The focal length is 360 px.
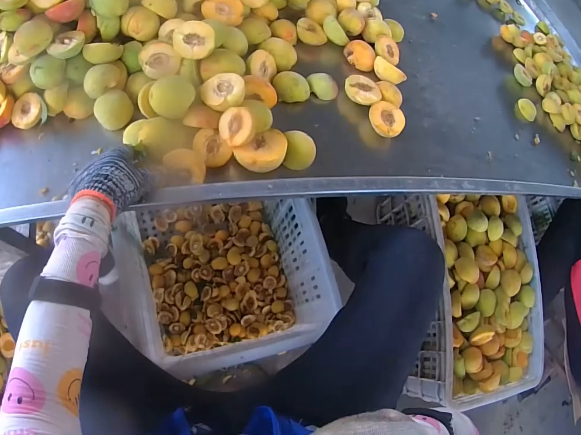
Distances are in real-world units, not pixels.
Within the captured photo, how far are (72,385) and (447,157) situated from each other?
66.5 centimetres

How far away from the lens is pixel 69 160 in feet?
1.473

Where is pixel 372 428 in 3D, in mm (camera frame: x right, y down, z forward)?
(40, 83, 127)

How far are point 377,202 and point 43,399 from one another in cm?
94.8

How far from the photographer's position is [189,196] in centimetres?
41.5

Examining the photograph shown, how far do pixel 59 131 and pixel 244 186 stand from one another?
318mm

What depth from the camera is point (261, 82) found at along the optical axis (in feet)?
1.593

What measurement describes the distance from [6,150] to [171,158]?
0.299 meters

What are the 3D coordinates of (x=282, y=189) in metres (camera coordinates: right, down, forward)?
(-0.009, -0.034, 0.447)

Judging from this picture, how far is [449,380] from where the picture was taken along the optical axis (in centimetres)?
61.7

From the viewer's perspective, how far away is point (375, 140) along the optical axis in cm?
59.7

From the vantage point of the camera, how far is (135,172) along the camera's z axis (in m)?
0.363

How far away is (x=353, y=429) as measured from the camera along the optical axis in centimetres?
12.8

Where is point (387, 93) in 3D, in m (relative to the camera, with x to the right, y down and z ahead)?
(0.181, -0.213, 0.586)

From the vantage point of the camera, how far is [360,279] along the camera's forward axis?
0.530m

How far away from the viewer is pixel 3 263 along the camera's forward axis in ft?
1.592
